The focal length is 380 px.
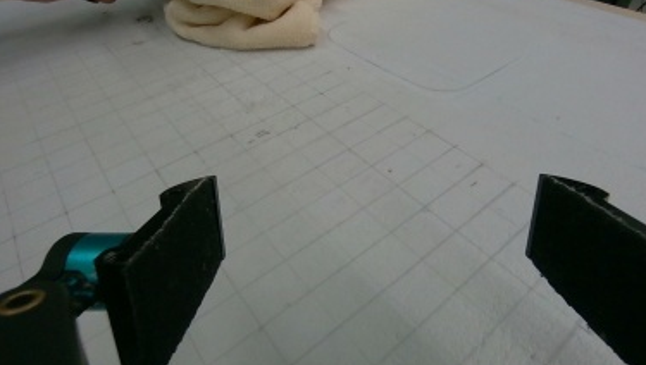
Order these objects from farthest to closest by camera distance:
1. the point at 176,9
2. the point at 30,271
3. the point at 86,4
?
the point at 86,4 → the point at 176,9 → the point at 30,271

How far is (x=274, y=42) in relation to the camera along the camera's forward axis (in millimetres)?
307

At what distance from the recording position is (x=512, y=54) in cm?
28.8

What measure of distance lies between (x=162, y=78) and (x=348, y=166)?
0.577 ft

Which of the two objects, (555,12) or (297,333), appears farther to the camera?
(555,12)

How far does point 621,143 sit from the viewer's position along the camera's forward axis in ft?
0.687

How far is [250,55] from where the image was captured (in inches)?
12.18

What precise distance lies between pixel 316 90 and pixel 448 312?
0.176 metres

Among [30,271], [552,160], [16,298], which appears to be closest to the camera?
[16,298]

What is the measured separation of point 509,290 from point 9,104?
0.346m

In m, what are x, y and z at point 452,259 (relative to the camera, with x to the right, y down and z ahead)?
(0.057, 0.034, 0.164)

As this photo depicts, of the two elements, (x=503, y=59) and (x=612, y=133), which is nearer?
(x=612, y=133)

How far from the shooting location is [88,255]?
0.071 meters

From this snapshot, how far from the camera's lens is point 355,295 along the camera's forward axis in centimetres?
15.5

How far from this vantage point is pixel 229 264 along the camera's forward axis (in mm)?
169

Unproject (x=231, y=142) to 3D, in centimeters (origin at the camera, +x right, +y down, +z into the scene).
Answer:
(-5.6, -2.5, 23.1)

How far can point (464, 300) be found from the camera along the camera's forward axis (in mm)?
150

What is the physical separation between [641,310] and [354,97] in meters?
0.212

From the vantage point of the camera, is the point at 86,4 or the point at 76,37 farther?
the point at 86,4

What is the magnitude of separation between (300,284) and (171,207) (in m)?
0.092

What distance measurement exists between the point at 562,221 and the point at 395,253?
89 mm

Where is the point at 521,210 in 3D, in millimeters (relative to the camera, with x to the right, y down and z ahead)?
(97, 14, 180)

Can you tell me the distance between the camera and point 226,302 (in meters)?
0.157
